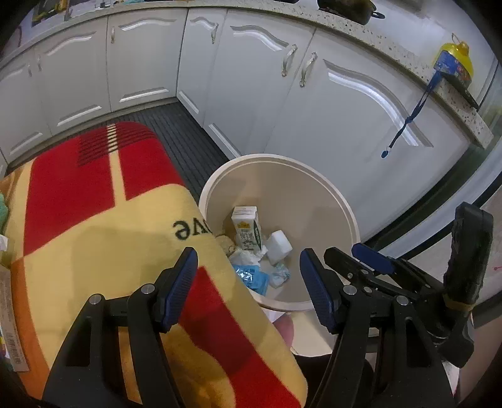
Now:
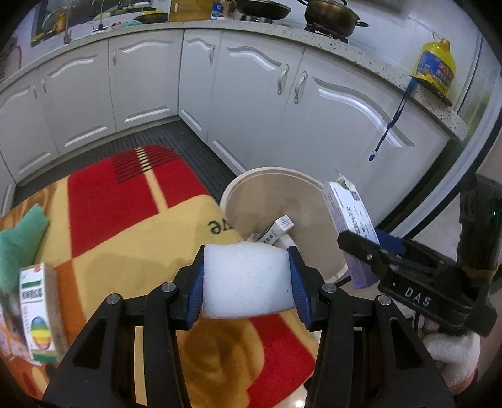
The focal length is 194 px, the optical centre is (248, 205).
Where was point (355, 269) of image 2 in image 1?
moved
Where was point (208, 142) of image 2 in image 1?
[205, 125]
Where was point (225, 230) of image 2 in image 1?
[195, 235]
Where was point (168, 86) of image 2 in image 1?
[168, 66]
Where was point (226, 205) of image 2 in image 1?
[209, 195]
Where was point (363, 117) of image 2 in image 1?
[377, 107]
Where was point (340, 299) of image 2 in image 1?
on the gripper
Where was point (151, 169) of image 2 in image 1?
[116, 150]
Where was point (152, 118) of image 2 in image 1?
[149, 99]
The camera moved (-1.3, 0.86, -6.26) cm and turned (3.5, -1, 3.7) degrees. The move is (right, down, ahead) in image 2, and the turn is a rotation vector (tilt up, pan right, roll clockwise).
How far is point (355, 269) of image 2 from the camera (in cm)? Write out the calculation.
In image 1: it moved, so can't triangulate
Depth: about 15.6 cm
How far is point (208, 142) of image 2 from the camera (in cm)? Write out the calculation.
In image 1: (205, 125)
Lens distortion: too large to triangulate
Depth: about 103.9 cm
